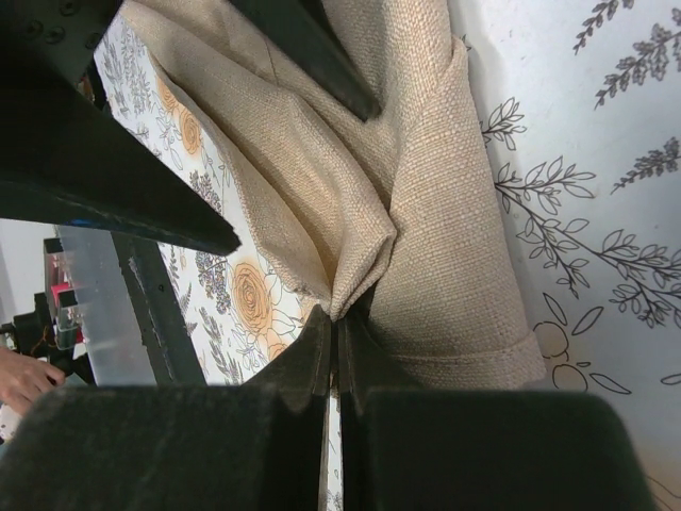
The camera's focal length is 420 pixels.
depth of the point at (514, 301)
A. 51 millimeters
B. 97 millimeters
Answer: B. 97 millimeters
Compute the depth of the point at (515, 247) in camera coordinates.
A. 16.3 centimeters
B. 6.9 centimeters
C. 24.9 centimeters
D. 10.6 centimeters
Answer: D. 10.6 centimeters
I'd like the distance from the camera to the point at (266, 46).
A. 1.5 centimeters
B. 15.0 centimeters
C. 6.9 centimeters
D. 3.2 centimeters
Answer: B. 15.0 centimeters
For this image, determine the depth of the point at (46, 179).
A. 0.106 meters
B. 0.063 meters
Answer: A. 0.106 meters
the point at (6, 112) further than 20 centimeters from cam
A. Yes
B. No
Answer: B. No
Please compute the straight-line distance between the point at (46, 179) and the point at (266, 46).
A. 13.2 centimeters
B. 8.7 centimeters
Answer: B. 8.7 centimeters
